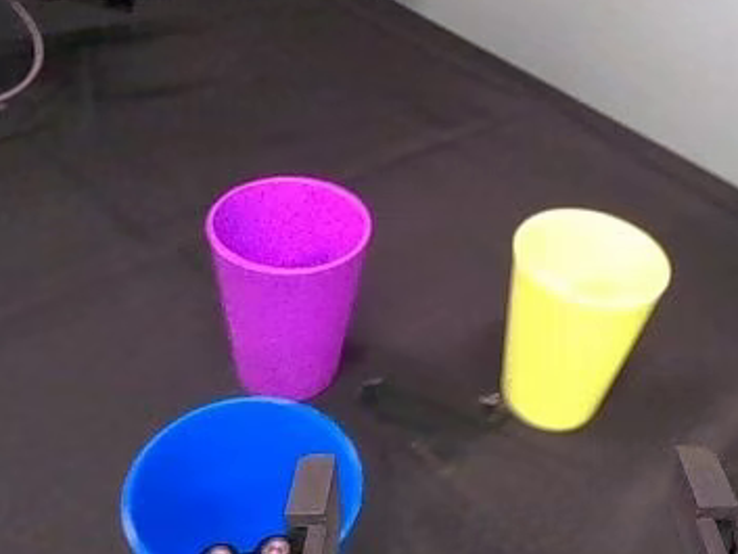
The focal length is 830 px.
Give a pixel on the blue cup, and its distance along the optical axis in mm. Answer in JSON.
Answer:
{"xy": [239, 506], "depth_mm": 283}

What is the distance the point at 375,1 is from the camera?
0.736 meters

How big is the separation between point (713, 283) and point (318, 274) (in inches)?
10.08

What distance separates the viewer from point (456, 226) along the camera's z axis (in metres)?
0.476

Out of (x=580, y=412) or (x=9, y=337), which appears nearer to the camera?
(x=580, y=412)

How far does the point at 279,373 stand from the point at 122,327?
0.091m

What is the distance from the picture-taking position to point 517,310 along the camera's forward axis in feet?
1.095

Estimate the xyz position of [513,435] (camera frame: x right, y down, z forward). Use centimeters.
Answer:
(6.3, 6.9, 35.9)

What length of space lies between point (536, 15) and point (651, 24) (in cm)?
16.5

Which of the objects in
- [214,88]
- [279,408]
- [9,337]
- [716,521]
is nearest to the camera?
[716,521]

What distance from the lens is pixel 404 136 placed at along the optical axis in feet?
1.810

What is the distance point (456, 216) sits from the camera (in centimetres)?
48.4

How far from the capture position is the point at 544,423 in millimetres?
360

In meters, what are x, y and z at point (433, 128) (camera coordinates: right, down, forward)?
(0.045, -0.103, 0.562)

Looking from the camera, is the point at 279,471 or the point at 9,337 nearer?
the point at 279,471

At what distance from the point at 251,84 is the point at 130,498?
0.411 metres

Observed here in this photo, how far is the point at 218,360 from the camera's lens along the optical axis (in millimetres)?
384

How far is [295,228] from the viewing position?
0.365m
